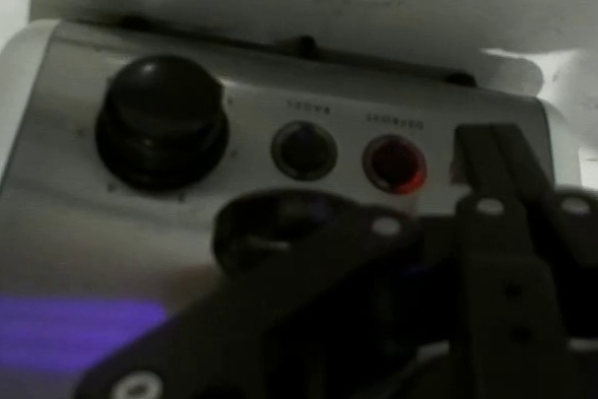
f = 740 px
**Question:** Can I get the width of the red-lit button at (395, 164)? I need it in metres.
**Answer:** 0.017 m

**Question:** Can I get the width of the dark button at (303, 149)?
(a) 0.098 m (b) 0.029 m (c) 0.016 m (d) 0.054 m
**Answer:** (c) 0.016 m

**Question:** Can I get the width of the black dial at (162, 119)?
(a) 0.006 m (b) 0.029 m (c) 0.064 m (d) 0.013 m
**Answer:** (b) 0.029 m

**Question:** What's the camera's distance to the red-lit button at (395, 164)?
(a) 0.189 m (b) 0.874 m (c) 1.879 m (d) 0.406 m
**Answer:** (a) 0.189 m

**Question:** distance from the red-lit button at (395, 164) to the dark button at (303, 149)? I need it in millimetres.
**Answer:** 24 mm

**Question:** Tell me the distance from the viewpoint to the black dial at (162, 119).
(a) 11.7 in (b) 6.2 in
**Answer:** (b) 6.2 in

